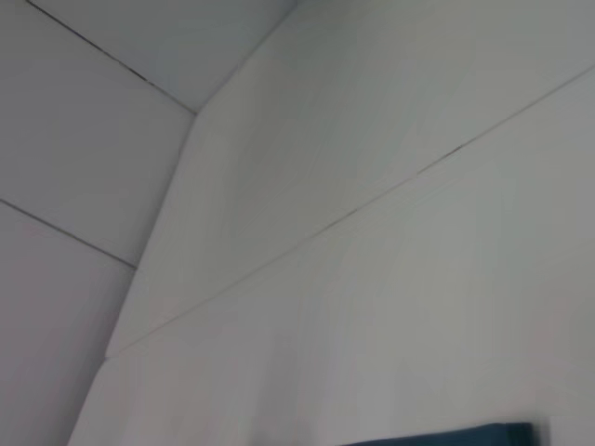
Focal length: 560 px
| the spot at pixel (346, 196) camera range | 51 cm. |
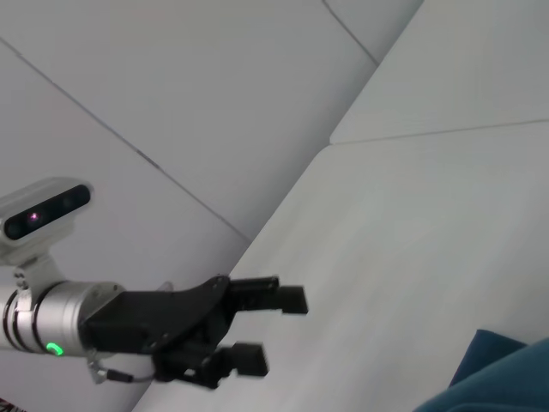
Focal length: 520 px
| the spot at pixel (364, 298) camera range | 53 cm. |
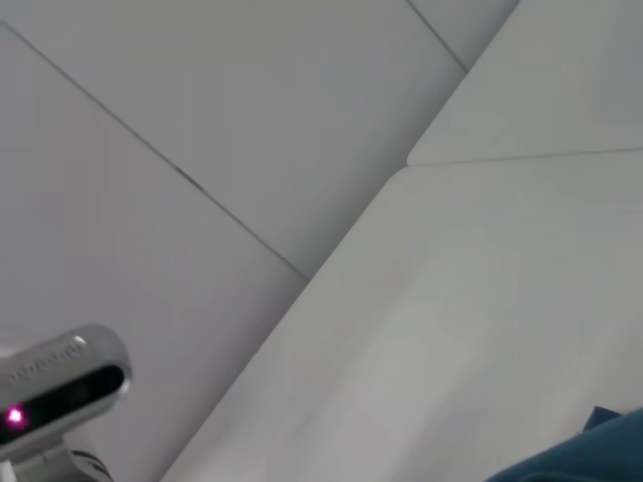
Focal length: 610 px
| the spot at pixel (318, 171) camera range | 86 cm. |
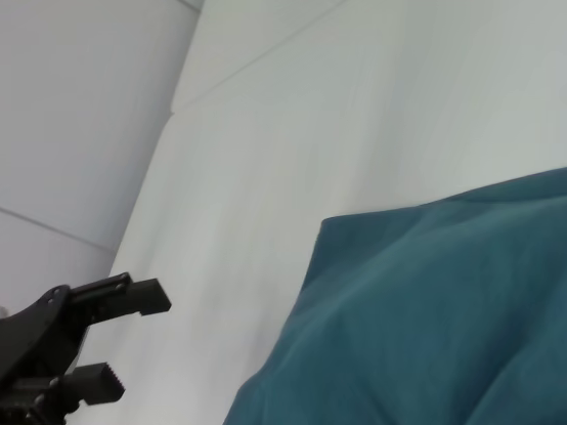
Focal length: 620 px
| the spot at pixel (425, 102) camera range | 39 cm. |
